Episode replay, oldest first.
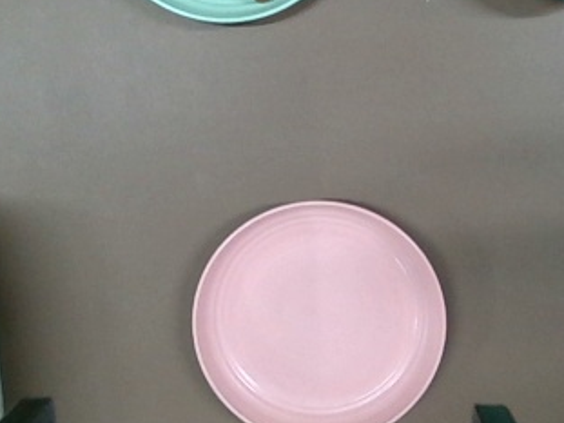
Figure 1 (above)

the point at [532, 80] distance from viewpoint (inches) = 21.3
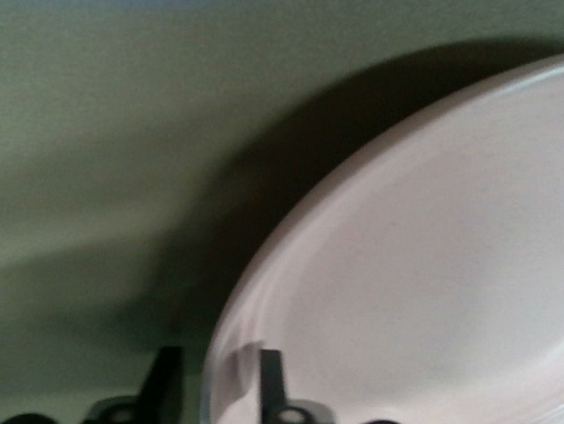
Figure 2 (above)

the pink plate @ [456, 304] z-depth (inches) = 6.6
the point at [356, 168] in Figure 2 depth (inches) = 4.4
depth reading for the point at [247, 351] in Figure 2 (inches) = 5.8
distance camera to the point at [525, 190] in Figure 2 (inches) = 5.8
